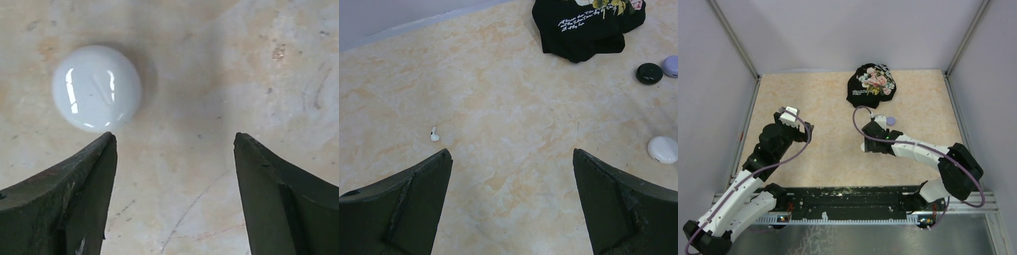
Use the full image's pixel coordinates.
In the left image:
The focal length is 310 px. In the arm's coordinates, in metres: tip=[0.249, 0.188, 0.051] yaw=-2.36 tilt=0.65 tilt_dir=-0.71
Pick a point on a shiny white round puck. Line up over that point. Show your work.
Shiny white round puck: pixel (97, 88)
Going straight down, the gripper lands at: (182, 115)
Offset right in the image ≈ -0.048 m
Offset up in the image ≈ 0.017 m
Image right, in the arm's axes = (cos(yaw), sin(yaw)) = (cos(-2.36), sin(-2.36)) = (-0.710, -0.704)
Image up, in the arm's axes = (-sin(yaw), cos(yaw)) = (0.704, -0.710)
Move = offset right * image right + offset up * image up = -0.048 * (-0.710, -0.704) + 0.017 * (0.704, -0.710) = (0.046, 0.022) m
Goal = tip + move = (0.249, 0.188) + (0.046, 0.022) = (0.295, 0.210) m
Length of the move = sqrt(0.046^2 + 0.022^2) = 0.051 m
Lined up to begin with (within 0.02 m)? 0.051 >= 0.02, so no
